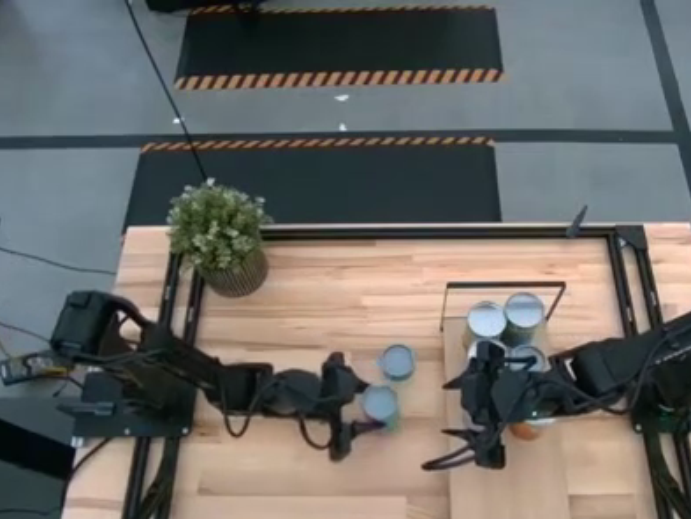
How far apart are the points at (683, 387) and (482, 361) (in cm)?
33.4
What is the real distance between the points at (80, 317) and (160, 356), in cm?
10.2
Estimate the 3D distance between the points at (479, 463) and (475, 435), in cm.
4.7
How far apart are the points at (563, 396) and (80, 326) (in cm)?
59.4
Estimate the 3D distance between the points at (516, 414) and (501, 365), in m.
0.162
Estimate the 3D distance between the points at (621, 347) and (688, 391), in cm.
26.8
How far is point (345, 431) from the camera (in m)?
0.892
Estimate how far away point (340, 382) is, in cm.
87.1
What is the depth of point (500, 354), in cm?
83.5
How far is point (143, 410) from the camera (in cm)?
90.7
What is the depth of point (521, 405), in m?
0.675
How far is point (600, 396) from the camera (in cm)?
69.9
